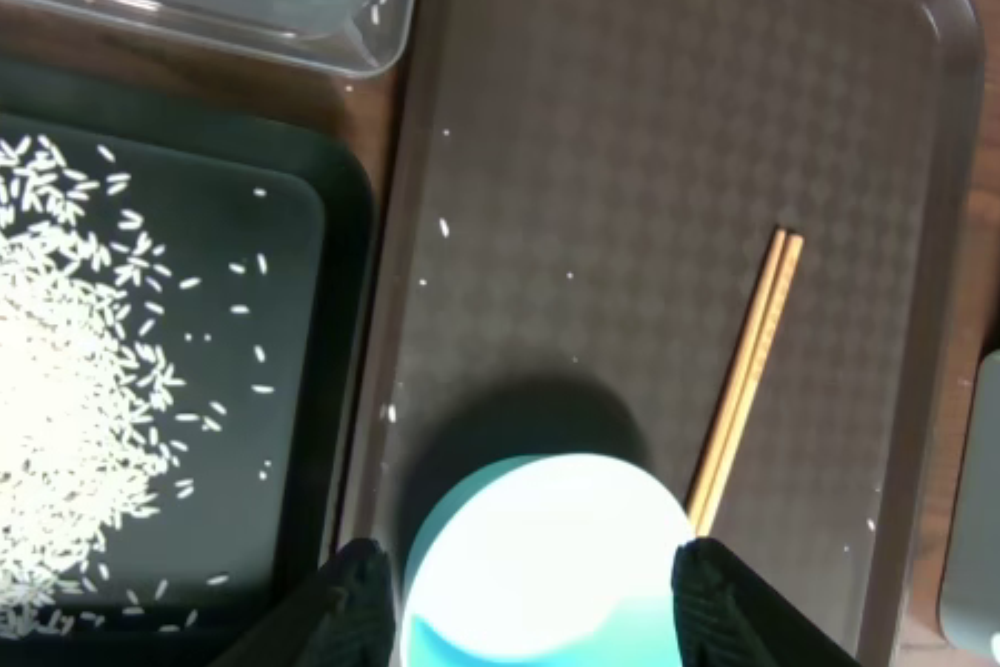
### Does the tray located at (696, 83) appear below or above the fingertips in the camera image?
In the camera image, the tray located at (696, 83) is above the fingertips.

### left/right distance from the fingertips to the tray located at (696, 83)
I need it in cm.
Estimate: 7.6 centimetres right.

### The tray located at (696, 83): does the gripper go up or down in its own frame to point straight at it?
Move the gripper up.

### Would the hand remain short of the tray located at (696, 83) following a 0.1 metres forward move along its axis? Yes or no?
yes

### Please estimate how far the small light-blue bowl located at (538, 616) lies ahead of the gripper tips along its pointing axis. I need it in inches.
About 5.8 inches along the axis.

